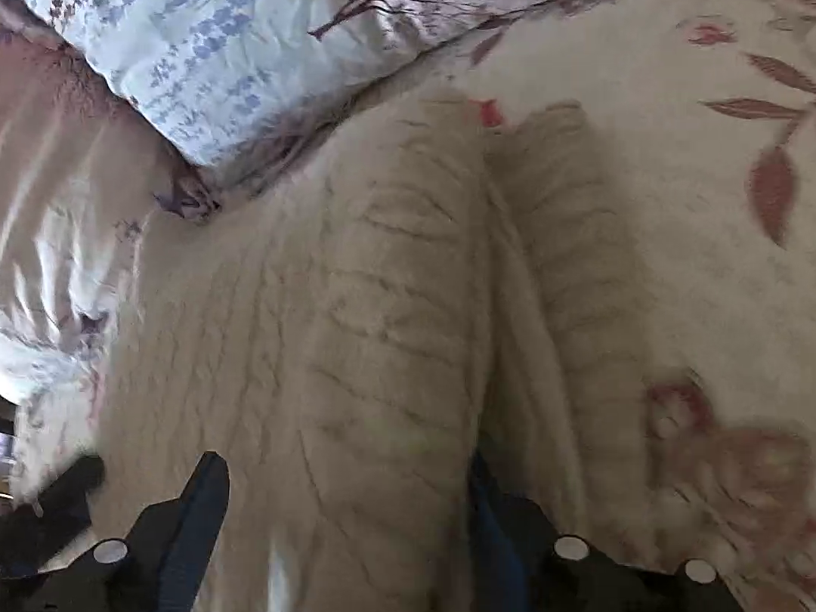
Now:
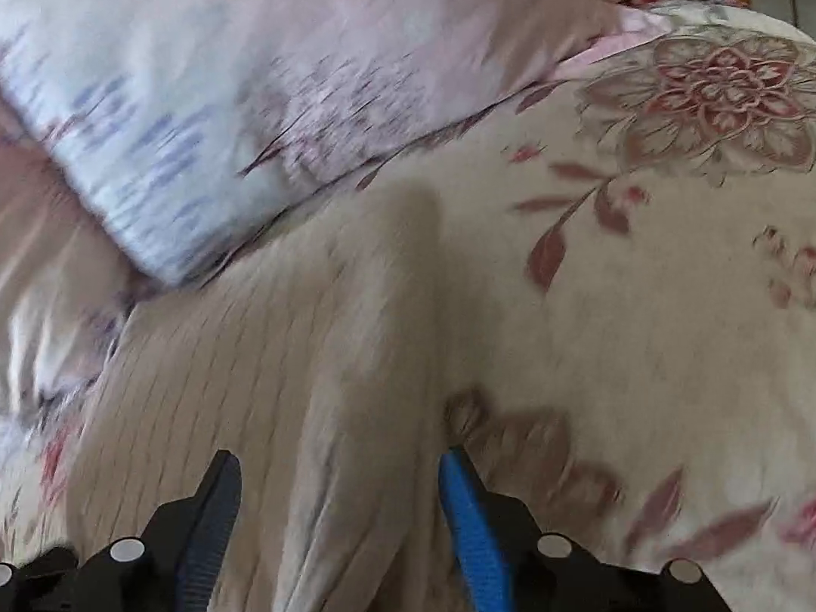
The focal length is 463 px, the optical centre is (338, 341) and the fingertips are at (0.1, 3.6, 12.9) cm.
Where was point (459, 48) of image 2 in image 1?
out of view
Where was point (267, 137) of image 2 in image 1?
out of view
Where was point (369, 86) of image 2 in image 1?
out of view
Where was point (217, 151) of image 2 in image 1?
[280, 4]
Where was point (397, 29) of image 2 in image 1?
out of view
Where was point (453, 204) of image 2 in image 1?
[621, 89]
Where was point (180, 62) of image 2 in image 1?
out of view
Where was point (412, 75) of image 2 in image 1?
out of view
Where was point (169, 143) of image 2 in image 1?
[212, 1]
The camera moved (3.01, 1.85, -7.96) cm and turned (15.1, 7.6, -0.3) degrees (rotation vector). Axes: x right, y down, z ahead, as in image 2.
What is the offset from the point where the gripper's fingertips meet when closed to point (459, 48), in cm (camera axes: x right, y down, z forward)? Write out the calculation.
Match in image 1: out of view, so can't triangulate
Depth by eye ≈ 23.6 cm
Right of the camera ≈ 7.4 cm
Down from the camera ≈ -17.9 cm
From the fingertips = (right, down, depth) − fingertips = (7.4, -17.9, 23.6) − (0.1, 3.6, 12.9) = (7.3, -21.5, 10.7) cm
Would closing now pinch that exact spot? no
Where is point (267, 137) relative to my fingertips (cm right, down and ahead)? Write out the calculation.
Match in image 1: out of view, so can't triangulate
Depth by eye ≈ 29.0 cm
Right of the camera ≈ -4.9 cm
Down from the camera ≈ -13.8 cm
From the fingertips = (right, down, depth) − fingertips = (-4.9, -13.8, 29.0) − (0.1, 3.6, 12.9) = (-5.0, -17.4, 16.1) cm
Would closing now pinch that exact spot? no
